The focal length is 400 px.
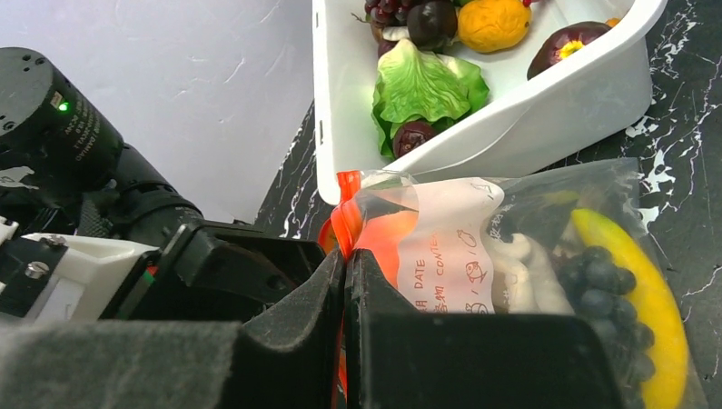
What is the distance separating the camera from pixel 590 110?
1.021ft

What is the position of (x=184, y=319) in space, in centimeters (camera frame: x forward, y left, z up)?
(19.0, 8.5, -5.5)

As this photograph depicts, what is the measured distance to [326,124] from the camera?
1.451ft

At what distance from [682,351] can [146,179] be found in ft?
1.201

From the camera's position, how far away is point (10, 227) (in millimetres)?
133

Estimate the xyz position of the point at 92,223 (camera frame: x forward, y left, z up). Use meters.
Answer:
(0.210, 0.143, -0.010)

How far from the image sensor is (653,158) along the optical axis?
334 millimetres

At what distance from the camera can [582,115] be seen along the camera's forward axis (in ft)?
1.033

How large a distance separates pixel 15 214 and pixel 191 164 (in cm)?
54.4

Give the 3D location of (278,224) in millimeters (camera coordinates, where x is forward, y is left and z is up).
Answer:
(722, 150, -37)

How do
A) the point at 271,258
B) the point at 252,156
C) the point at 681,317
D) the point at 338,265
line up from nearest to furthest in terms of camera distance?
the point at 338,265
the point at 271,258
the point at 681,317
the point at 252,156

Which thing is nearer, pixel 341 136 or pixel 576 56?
pixel 576 56

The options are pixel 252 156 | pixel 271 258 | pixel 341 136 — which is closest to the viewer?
pixel 271 258

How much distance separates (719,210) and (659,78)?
0.442 feet

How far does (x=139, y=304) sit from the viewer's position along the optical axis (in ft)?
0.539

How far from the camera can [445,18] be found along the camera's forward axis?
479 millimetres

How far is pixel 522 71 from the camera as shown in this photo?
45.4 centimetres

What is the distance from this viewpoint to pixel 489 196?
0.183 meters

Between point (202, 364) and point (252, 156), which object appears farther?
point (252, 156)

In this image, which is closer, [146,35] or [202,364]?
[202,364]

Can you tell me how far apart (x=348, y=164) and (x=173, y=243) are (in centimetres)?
26.5

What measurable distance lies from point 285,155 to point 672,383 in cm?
72.4

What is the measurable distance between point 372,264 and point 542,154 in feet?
0.975
